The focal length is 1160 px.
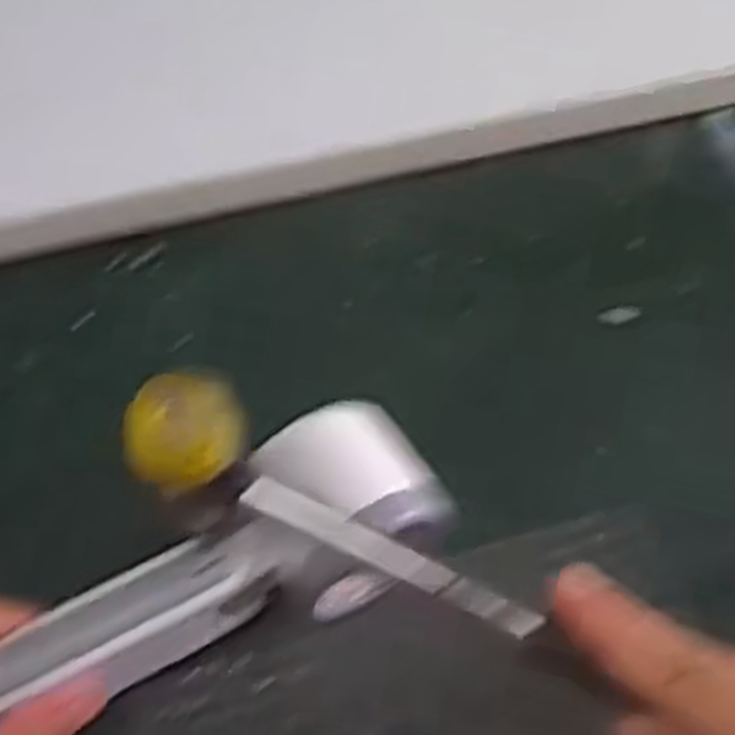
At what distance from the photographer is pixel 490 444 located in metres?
0.452

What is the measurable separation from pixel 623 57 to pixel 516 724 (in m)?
0.434

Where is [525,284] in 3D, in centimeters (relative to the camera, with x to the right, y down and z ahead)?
(6.8, -3.6, 49.2)

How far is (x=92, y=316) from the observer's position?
477 mm

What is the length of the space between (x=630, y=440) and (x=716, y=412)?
37 mm

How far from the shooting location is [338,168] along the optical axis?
0.502 metres

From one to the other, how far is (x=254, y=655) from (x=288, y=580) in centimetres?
3.7

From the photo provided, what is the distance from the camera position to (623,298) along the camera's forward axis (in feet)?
1.586

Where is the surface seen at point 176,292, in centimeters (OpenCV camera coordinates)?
(-7.9, -3.1, 48.5)

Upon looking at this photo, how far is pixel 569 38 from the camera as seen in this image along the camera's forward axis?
685 millimetres

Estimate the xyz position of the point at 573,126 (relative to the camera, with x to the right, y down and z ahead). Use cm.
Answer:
(9.3, -10.8, 51.5)

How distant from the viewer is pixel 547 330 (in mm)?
479

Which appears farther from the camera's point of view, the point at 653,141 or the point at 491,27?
the point at 491,27

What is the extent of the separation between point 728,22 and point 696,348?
0.297 metres

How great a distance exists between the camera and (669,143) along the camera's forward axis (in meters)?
0.520

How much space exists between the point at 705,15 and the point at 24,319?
1.443ft

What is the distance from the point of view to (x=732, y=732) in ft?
0.930

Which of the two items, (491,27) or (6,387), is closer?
(6,387)

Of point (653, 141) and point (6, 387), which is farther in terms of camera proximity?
point (653, 141)

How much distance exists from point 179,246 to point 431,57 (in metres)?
0.246

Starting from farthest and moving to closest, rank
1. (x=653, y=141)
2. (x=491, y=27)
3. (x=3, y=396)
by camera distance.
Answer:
1. (x=491, y=27)
2. (x=653, y=141)
3. (x=3, y=396)

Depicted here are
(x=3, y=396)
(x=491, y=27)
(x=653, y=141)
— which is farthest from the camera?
(x=491, y=27)

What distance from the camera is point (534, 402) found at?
463 millimetres
